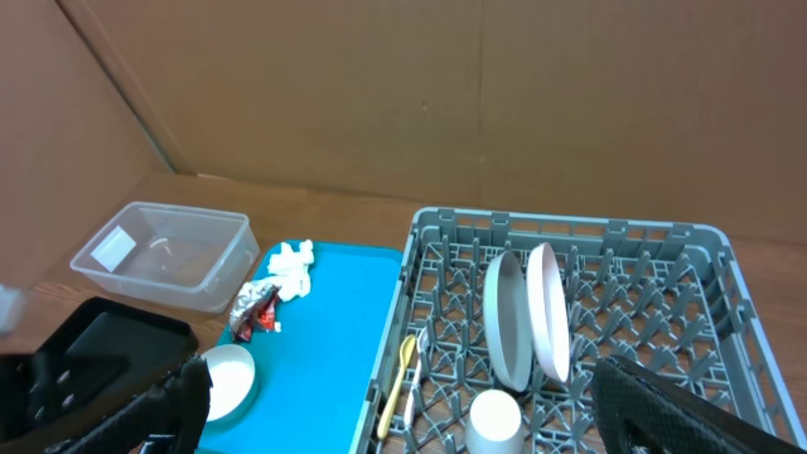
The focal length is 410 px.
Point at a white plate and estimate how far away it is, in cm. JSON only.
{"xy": [499, 315], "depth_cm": 50.0}
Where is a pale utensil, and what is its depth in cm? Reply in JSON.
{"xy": [407, 346], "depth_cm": 63.5}
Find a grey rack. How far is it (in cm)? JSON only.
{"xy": [660, 303], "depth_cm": 64.5}
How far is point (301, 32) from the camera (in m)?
0.700
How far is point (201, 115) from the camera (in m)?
0.945
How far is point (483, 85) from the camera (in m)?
0.667
